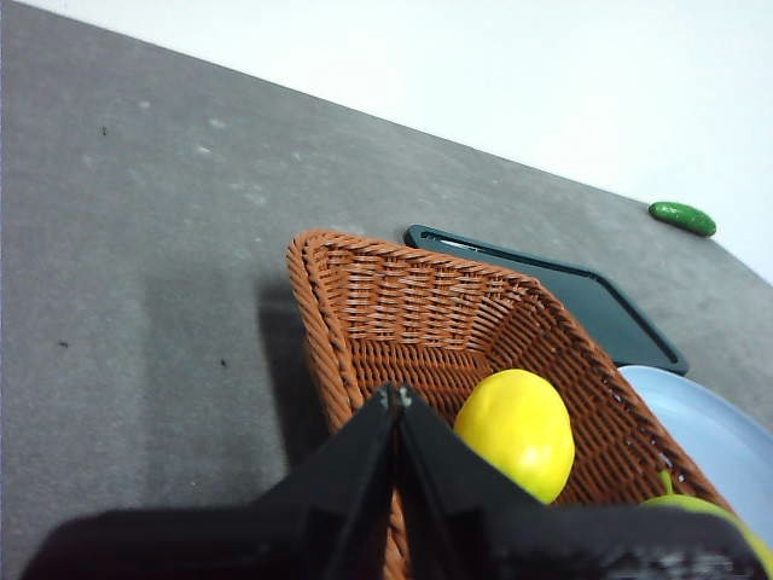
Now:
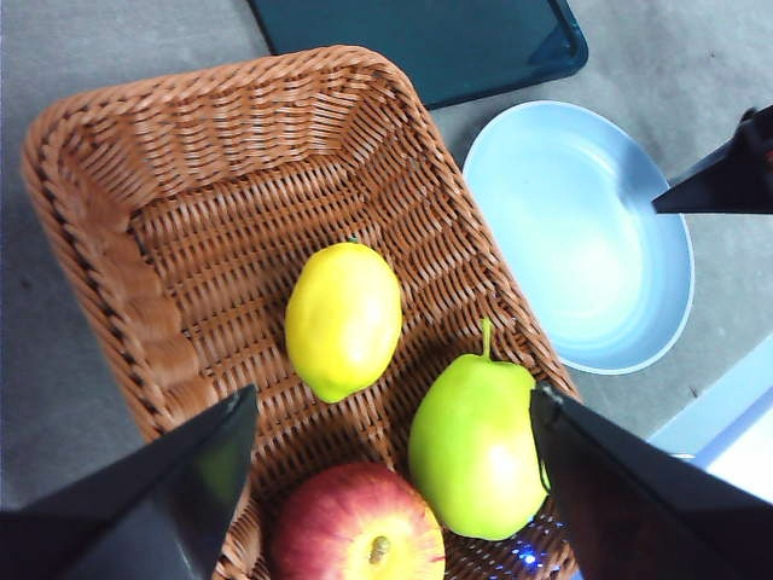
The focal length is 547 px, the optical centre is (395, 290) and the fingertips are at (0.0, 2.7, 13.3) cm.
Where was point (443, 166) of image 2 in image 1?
[596, 351]
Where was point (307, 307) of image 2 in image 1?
[487, 400]
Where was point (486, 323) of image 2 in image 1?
[665, 476]
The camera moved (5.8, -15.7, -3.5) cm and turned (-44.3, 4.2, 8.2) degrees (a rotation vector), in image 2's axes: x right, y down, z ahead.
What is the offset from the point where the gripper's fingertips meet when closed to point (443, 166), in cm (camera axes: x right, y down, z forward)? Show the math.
Same point in image 1: (596, 351)
Lens distortion: small
With the camera's turn undone = (596, 351) rotated by (44.3, -4.2, -8.2) degrees = (571, -169)
Shift in y = -169 - 166 = -335 px
Pixels from centre = -169 - 290 = -459 px
Depth = (focal length * move down - pixels from centre * move ahead) / shift = (547 * (-15.7) - (-459) * (-3.5)) / (-335) = (-8587.9 - 1606.5) / (-335) = -10194.4 / (-335) = 30.4 cm
Right of the camera = (x - centre x) * depth / focal length = (443 - 395) * 30.4 / 547 = 2.7 cm
Down from the camera = (y - centre y) * depth / focal length = (166 - 290) * 30.4 / 547 = -6.9 cm
From the fingertips = (right, down, depth) - fingertips = (2.7, -6.9, 30.4) - (0.0, 2.7, 13.3) = (2.7, -9.6, 17.1) cm
Between the fingers? no
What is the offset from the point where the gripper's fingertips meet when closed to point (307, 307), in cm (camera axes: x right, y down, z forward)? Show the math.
Same point in image 1: (487, 400)
Lens distortion: small
With the camera's turn undone = (487, 400) rotated by (44.3, -4.2, -8.2) degrees = (439, -77)
Shift in y = -77 - 307 = -384 px
Pixels from centre = -77 - 290 = -367 px
Depth = (focal length * move down - pixels from centre * move ahead) / shift = (547 * (-15.7) - (-367) * (-3.5)) / (-384) = (-8587.9 - 1284.5) / (-384) = -9872.4 / (-384) = 25.7 cm
Right of the camera = (x - centre x) * depth / focal length = (307 - 395) * 25.7 / 547 = -4.1 cm
Down from the camera = (y - centre y) * depth / focal length = (307 - 290) * 25.7 / 547 = 0.8 cm
From the fingertips = (right, down, depth) - fingertips = (-4.1, 0.8, 25.7) - (0.0, 2.7, 13.3) = (-4.1, -1.9, 12.4) cm
Between the fingers? no
